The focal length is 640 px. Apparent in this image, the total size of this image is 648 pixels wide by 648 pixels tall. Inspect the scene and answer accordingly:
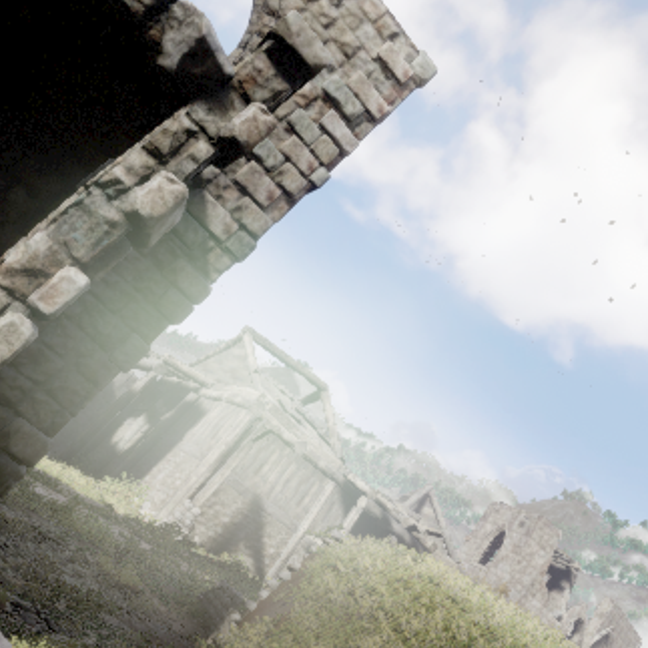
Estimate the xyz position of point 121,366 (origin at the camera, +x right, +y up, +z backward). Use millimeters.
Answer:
(-2614, -550, -9285)

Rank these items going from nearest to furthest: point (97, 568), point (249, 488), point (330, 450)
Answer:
1. point (97, 568)
2. point (249, 488)
3. point (330, 450)

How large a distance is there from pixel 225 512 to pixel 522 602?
22237 mm

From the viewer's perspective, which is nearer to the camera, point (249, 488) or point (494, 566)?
point (249, 488)

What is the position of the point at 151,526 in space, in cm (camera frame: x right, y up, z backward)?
(-477, -585, -2008)

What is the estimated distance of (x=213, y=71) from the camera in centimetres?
478

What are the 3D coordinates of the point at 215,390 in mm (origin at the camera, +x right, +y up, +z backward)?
(-4266, -2740, -28327)

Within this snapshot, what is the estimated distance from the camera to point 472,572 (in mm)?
40055

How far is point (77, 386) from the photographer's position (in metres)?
9.12

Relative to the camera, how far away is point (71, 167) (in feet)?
29.8

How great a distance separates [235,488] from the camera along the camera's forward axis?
2465 centimetres

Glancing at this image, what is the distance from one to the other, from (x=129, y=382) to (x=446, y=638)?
37987mm

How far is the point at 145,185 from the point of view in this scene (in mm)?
4540

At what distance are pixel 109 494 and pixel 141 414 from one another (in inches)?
373

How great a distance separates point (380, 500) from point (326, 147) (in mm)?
19474

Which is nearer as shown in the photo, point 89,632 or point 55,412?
point 55,412

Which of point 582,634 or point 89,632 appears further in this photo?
point 582,634

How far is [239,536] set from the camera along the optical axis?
2483 centimetres

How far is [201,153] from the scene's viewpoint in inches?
191

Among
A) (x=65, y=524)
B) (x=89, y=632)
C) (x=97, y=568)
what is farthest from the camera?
(x=65, y=524)

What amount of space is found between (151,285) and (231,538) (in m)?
17.4

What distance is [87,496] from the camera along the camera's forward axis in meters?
19.5

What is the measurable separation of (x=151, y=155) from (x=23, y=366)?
5153 millimetres
